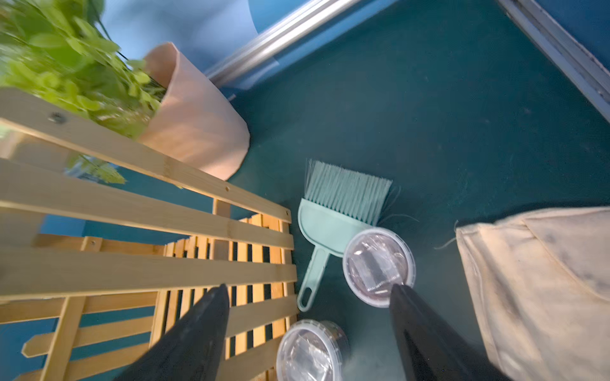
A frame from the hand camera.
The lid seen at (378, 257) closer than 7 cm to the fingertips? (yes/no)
no
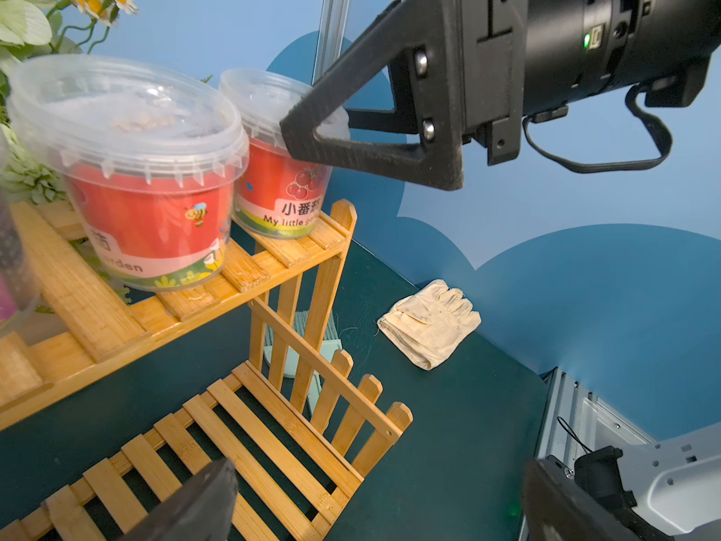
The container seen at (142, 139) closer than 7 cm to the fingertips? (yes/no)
no
